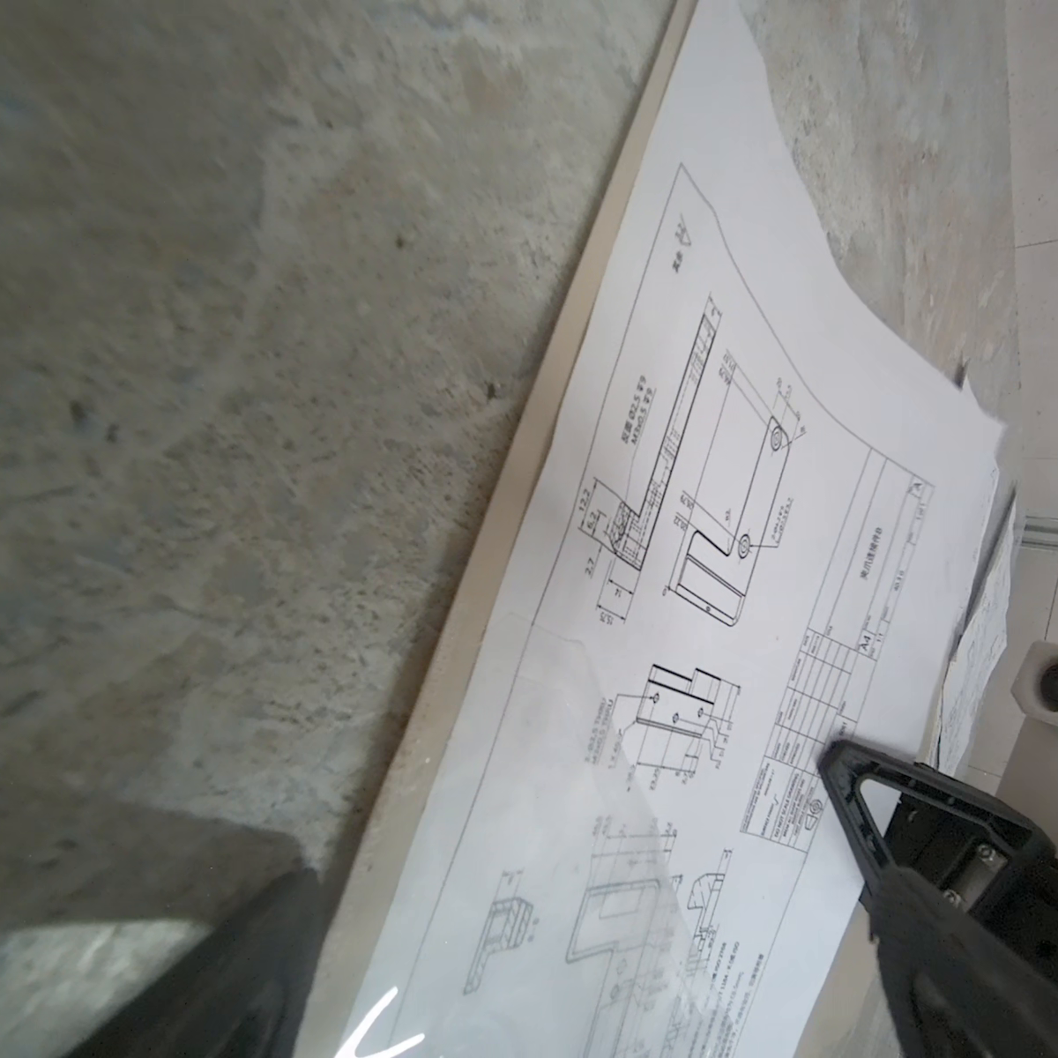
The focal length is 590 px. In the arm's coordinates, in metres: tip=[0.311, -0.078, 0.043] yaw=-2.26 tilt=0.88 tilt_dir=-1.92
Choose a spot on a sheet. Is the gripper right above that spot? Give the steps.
Sheet: at (735, 589)
Where the gripper would land: (463, 812)
Offset right in the picture ~ 0.102 m
Offset up in the picture ~ 0.023 m
Picture right, in the arm's axes = (cos(yaw), sin(yaw)) = (cos(-2.26), sin(-2.26)) = (-0.636, -0.772)
Picture up, in the arm's axes = (-sin(yaw), cos(yaw)) = (0.772, -0.636)
Move = offset right * picture right + offset up * picture up = 0.102 * (-0.636, -0.772) + 0.023 * (0.772, -0.636) = (-0.047, -0.093) m
New position = tip + move = (0.311, -0.078) + (-0.047, -0.093) = (0.264, -0.171) m
Length of the move = sqrt((-0.047)**2 + (-0.093)**2) = 0.104 m
Lined up (within 0.02 m)? 0.104 >= 0.02, so no
